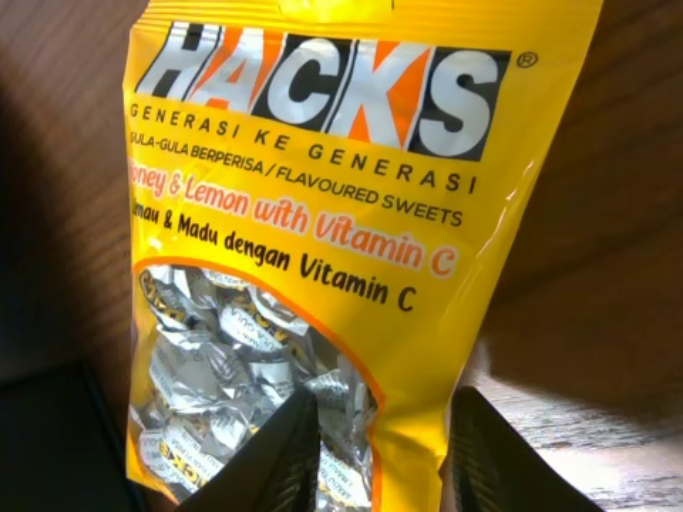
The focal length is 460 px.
Query: How far forward must the end effector still travel before its fingertips draw level with the yellow snack bag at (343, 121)? Tell me briefly.
Result: 1.8 cm ahead.
Query: In the end effector frame, what up/down move lines me up with the yellow snack bag? Tell me briefly.
Result: 5.8 cm up.
Query: What lateral correction lines the TCP up with the yellow snack bag? Tell me briefly.
Result: 0.7 cm to the left, more or less.
